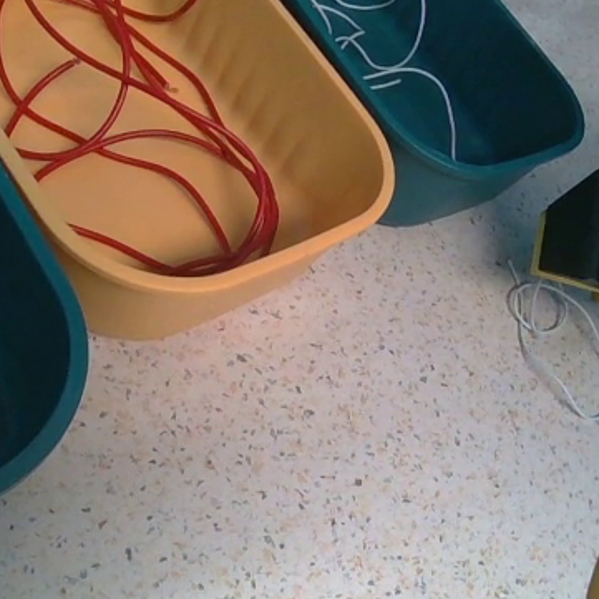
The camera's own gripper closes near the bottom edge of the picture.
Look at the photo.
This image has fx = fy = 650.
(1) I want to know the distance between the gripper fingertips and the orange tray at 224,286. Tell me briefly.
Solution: My estimate: 0.139 m.
